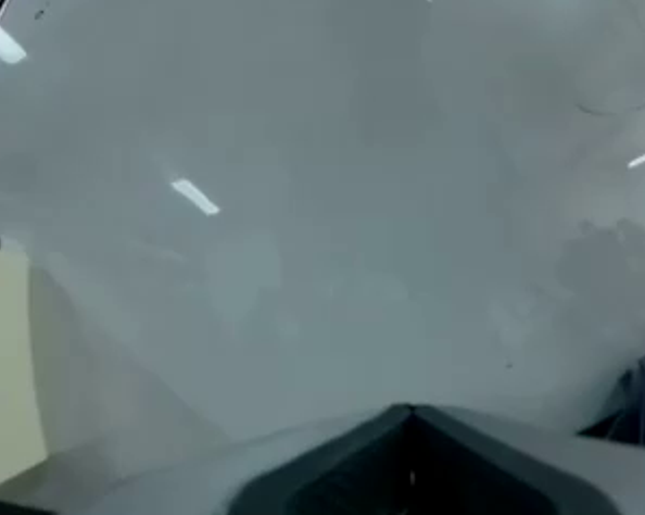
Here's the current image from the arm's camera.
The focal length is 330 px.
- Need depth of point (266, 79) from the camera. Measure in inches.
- 8.1 in
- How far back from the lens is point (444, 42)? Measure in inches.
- 8.6 in
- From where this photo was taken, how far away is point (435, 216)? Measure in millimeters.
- 225 mm
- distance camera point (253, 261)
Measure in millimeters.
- 207 mm
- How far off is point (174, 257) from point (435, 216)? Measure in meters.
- 0.177 m
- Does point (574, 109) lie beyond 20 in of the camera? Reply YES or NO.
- NO
